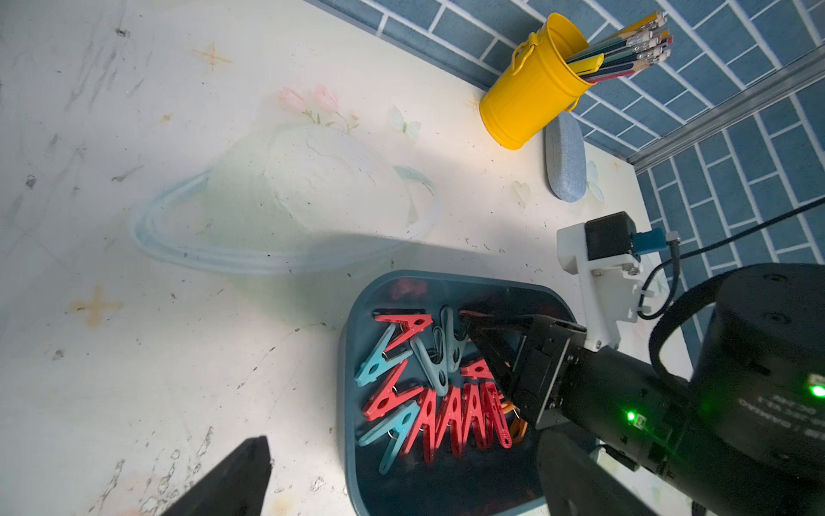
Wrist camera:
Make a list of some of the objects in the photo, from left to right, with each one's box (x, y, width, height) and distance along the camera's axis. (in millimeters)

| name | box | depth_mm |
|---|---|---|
| teal clothespin | [355, 324, 57, 63] | 245 |
| teal clothespin | [358, 399, 62, 76] | 239 |
| red clothespin | [362, 359, 61, 62] | 243 |
| red clothespin | [375, 314, 58, 38] | 266 |
| red clothespin | [400, 389, 37, 76] | 250 |
| yellow metal bucket | [480, 13, 112, 137] | 346 |

